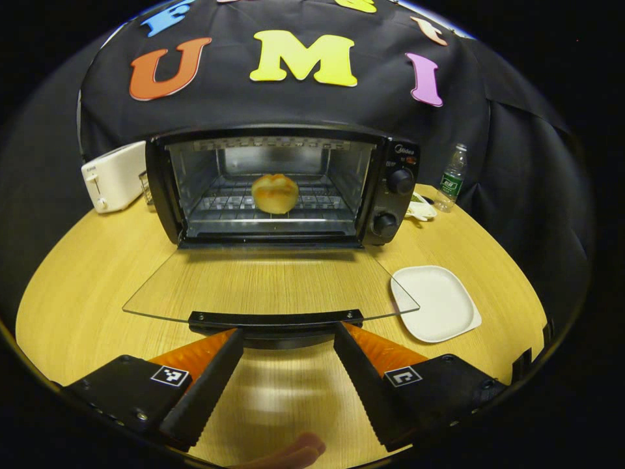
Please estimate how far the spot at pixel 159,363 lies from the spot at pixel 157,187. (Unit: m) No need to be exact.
0.22 m
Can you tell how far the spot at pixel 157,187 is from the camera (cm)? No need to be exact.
19 cm
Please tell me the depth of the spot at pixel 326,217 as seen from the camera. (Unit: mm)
313 mm
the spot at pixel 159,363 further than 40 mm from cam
yes
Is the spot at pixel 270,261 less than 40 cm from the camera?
yes
